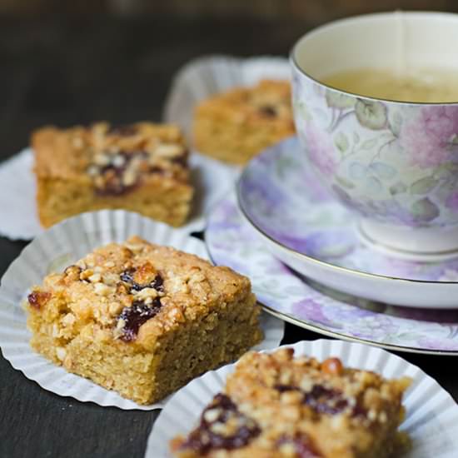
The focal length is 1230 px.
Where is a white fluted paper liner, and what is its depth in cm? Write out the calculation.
Location: (216, 81)
Endpoints: (166, 102), (284, 57)
Size in the image = √((284 - 166)² + (102 - 57)²) = 126 px
Physical size ≈ 5.9 cm
Depth = focal length · physical size / size in the image = 1230 · 5.9 / 126 = 57.6 cm
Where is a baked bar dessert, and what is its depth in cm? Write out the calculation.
Location: (142, 317)
Endpoints: (27, 319), (257, 317)
Size in the image = √((257 - 27)² + (319 - 317)²) = 230 px
Physical size ≈ 6.7 cm
Depth = focal length · physical size / size in the image = 1230 · 6.7 / 230 = 35.8 cm
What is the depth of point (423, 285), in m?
0.36
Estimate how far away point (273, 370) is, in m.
0.33
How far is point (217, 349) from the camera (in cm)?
36.5
